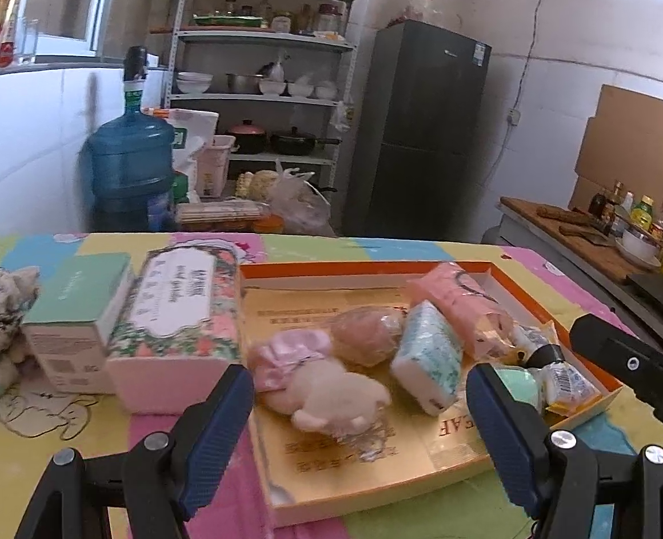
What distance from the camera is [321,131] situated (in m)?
2.048

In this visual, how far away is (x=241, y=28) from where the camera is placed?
1.487 metres

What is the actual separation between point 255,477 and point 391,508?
80mm

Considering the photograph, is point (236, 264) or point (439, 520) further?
point (236, 264)

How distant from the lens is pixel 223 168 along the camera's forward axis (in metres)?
1.355

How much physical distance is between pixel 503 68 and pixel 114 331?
230.9cm

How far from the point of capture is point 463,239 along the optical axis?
2200 millimetres

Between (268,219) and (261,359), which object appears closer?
(261,359)

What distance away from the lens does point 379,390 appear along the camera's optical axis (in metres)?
0.199

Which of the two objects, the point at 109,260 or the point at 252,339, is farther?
the point at 252,339

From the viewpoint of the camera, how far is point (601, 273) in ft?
2.413

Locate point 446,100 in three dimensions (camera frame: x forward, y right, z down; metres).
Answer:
(1.683, 0.606, -0.929)

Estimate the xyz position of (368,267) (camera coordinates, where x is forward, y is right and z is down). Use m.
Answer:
(0.357, 0.038, -0.002)

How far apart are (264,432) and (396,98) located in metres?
1.805

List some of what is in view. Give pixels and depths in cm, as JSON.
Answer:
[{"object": "orange tray", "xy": [394, 496], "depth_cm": 15.8}]

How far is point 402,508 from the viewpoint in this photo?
0.539 ft

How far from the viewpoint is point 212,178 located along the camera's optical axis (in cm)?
133.8

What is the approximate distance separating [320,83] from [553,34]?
1359 millimetres
